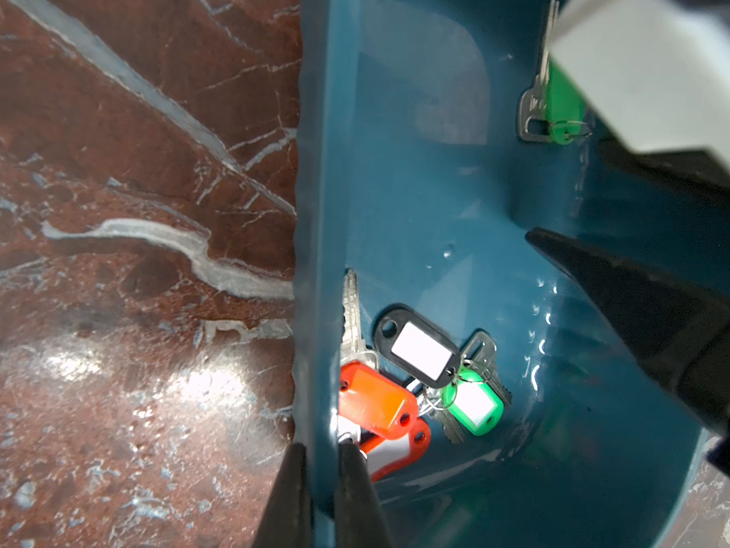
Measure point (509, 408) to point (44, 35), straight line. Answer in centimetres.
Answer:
About 22.8 cm.
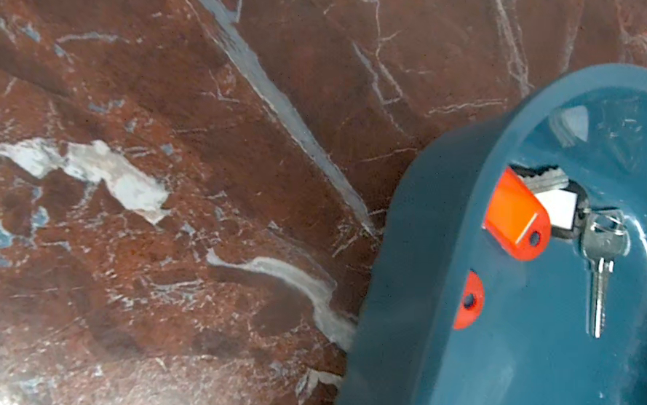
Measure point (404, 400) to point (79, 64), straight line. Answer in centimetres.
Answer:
About 12.5 cm.
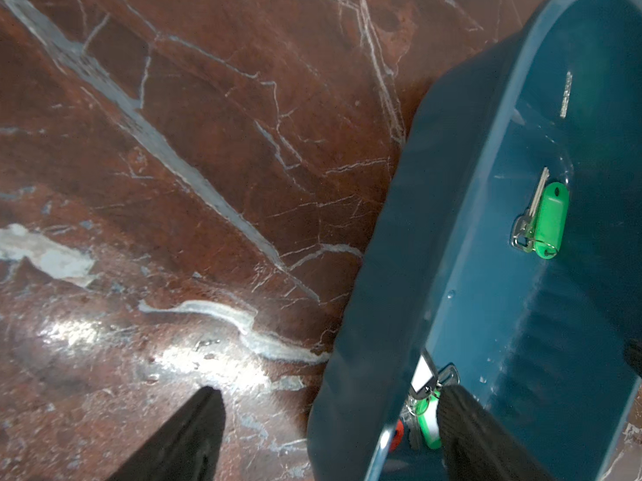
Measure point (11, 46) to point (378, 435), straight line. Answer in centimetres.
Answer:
About 16.1 cm.
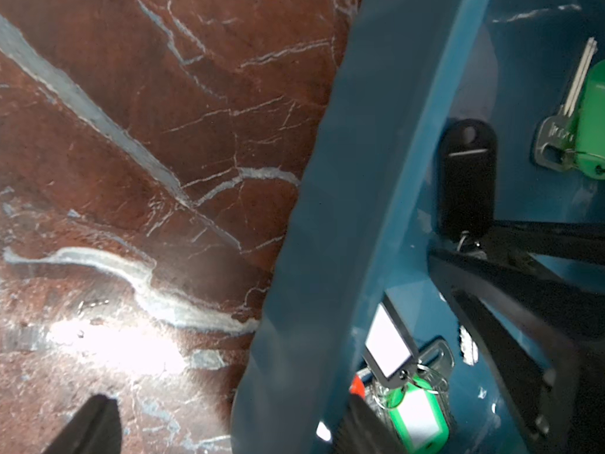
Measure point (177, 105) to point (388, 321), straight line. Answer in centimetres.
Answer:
About 11.6 cm.
